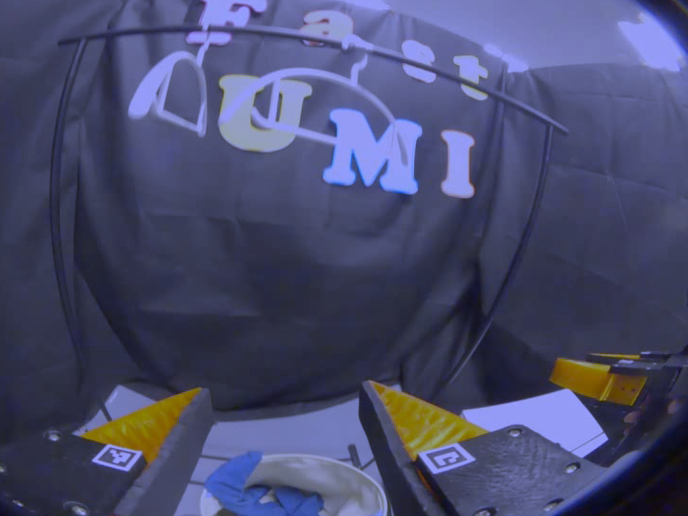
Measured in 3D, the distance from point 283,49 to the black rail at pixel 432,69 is 80 cm.
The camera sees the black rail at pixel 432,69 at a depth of 38 cm.
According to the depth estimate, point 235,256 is 98 cm from the camera.
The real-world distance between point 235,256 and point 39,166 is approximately 76 cm.
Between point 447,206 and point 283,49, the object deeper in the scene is point 447,206.
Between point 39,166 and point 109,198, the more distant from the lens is point 109,198.
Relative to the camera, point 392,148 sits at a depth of 102 cm.
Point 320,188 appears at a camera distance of 99 cm.
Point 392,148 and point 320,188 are 32 cm apart.
